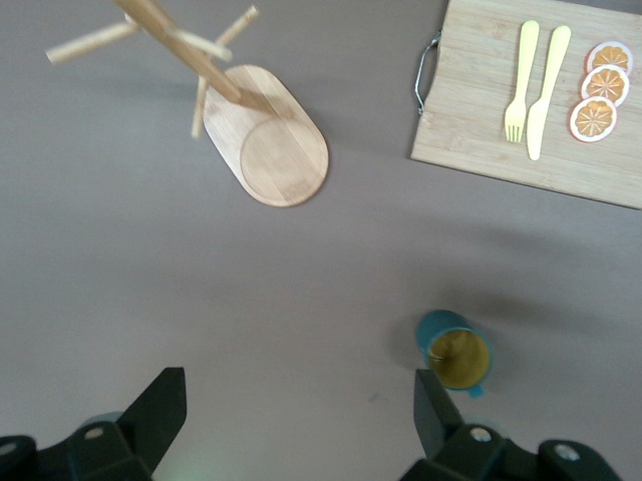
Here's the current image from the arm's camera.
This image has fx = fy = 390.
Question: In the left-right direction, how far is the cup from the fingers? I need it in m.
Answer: right by 0.197

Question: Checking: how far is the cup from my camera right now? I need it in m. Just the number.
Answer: 0.552

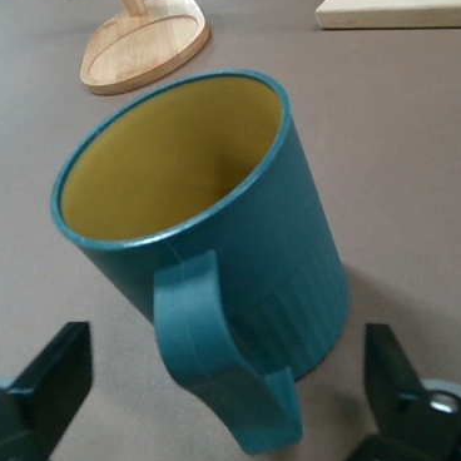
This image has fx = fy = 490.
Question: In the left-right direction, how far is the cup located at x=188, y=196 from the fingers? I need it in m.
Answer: left by 0.019

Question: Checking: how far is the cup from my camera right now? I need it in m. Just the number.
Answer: 0.207

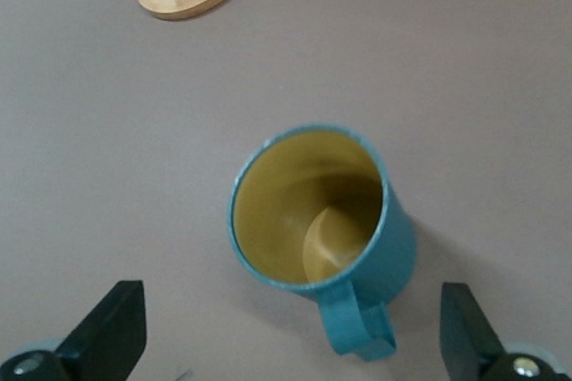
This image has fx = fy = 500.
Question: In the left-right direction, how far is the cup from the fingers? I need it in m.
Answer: right by 0.006

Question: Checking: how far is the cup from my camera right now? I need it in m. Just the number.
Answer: 0.331

